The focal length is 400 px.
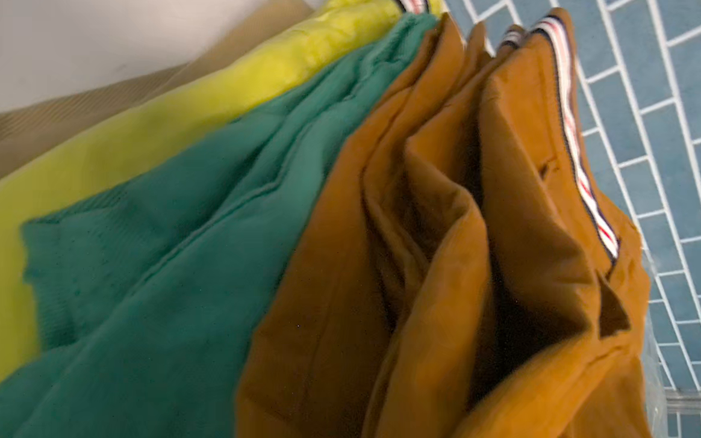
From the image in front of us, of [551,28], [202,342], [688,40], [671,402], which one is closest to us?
[202,342]

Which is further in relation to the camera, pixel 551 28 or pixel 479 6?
pixel 479 6

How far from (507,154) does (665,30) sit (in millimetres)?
433

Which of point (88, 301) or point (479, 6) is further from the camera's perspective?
point (479, 6)

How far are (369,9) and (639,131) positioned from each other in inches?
17.40

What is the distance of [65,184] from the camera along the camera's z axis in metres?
0.14

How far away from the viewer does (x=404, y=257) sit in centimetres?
12.6

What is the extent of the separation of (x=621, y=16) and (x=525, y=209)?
1.437 ft

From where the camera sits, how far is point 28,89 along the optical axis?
0.18 metres

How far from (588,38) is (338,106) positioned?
1.396 ft

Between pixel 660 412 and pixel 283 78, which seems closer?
pixel 283 78

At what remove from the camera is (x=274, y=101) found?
0.17 metres

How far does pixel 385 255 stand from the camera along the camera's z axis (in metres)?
0.13

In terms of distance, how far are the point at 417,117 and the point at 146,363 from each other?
126 mm

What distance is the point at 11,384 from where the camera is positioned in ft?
0.37

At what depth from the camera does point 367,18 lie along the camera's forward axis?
0.751 feet

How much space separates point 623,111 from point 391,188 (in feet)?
1.59

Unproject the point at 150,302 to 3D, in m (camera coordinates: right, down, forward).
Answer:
(-0.052, 0.021, 0.111)

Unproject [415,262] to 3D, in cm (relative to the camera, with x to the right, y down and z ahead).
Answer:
(2.1, 1.3, 12.4)

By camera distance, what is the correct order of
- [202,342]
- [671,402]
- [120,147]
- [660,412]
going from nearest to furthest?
1. [202,342]
2. [120,147]
3. [660,412]
4. [671,402]

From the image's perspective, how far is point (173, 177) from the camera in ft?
0.46

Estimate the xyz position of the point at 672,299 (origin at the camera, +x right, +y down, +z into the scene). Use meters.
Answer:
(0.550, 0.130, 0.633)

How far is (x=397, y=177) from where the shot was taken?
148mm
